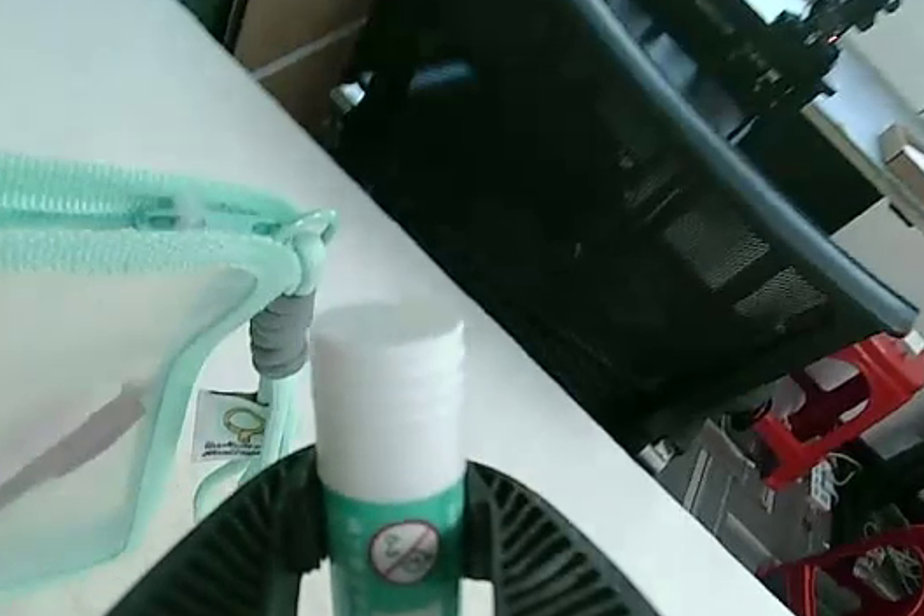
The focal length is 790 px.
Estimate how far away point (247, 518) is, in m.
0.113
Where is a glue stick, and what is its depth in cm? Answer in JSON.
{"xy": [391, 541], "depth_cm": 12.0}
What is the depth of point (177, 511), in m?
0.378
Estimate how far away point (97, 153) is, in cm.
47.8
